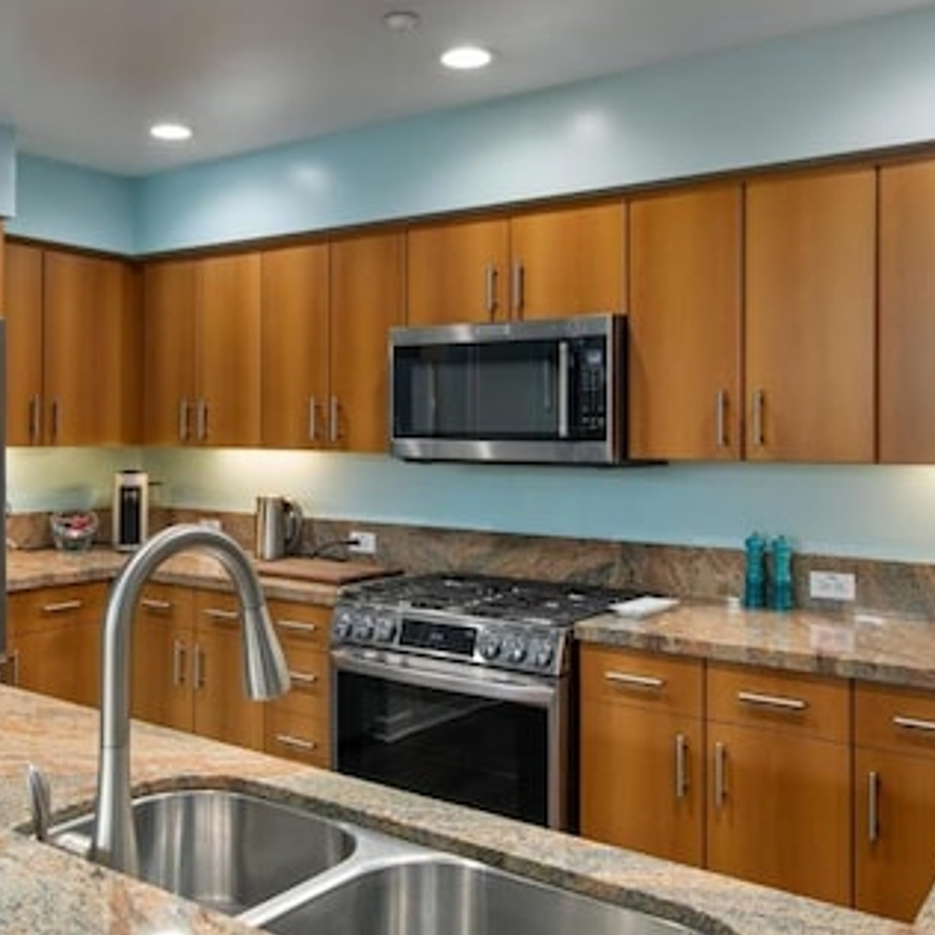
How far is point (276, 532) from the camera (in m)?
4.238
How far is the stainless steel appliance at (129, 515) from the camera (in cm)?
460.2
